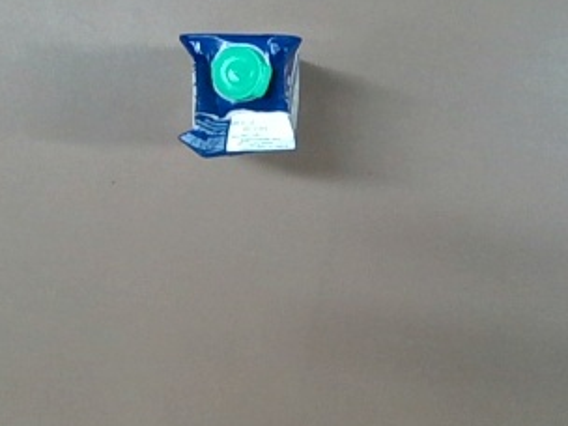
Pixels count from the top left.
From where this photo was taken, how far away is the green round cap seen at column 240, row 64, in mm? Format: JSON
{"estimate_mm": 406}
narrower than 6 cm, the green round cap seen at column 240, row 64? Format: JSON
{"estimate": true}
